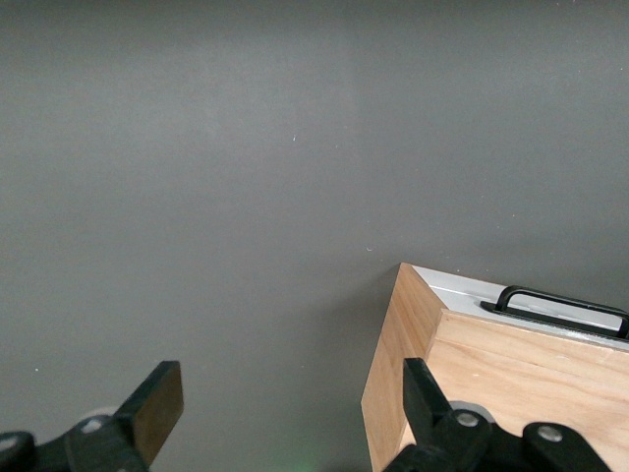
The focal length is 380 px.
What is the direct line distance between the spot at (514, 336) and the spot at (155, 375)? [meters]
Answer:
approx 0.381 m
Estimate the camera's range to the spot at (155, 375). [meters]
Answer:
Around 0.138 m.
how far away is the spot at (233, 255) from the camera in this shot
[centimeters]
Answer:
60.6 cm from the camera.
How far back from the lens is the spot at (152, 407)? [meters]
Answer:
Around 0.125 m.
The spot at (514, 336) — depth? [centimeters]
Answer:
40.3 cm from the camera.
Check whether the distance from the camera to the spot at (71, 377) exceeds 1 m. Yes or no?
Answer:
No.
